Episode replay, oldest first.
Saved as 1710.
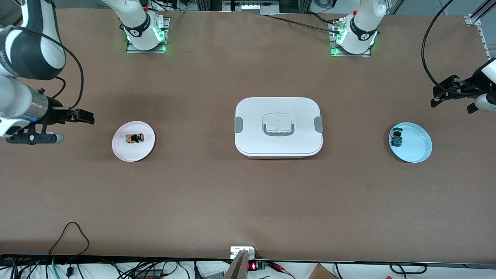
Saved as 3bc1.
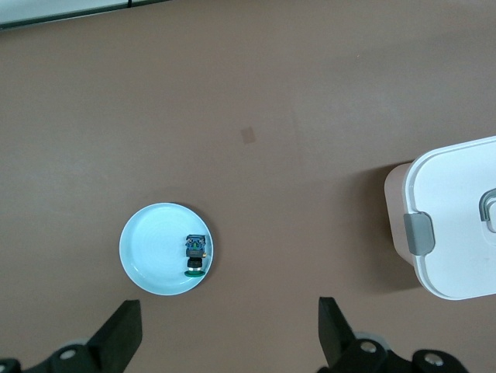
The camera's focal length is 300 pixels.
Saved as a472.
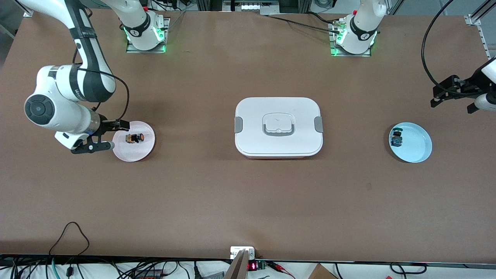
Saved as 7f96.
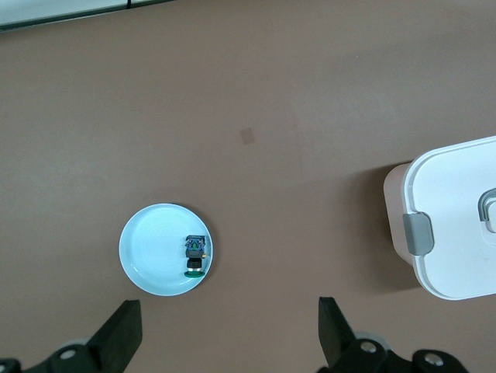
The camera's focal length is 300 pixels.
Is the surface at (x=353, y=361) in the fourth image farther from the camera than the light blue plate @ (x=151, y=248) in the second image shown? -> No
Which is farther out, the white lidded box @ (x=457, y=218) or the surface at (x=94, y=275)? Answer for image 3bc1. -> The surface at (x=94, y=275)
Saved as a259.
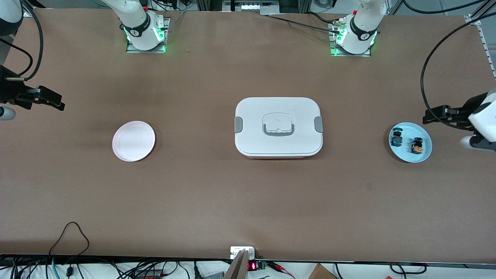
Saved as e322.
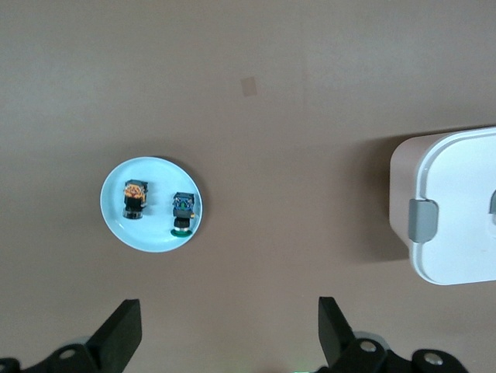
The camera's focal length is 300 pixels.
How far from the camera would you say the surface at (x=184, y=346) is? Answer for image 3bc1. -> 61 cm
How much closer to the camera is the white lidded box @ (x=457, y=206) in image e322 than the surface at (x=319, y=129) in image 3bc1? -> 17 cm
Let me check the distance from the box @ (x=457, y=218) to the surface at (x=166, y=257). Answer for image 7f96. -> 51 cm
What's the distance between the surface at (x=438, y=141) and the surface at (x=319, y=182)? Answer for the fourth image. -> 25 cm
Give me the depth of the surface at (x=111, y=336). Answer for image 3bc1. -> 12 cm
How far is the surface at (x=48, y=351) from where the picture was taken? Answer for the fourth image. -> 61 cm
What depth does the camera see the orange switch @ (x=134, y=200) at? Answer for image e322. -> 53 cm
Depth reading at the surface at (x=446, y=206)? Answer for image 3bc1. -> 44 cm
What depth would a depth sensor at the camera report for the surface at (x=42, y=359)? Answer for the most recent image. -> 66 cm
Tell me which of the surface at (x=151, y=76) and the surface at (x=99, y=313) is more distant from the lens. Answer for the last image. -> The surface at (x=99, y=313)
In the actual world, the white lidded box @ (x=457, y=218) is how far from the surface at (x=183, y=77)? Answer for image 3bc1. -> 53 cm
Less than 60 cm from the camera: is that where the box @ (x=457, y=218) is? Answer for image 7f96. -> Yes
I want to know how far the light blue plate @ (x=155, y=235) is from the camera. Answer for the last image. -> 58 cm
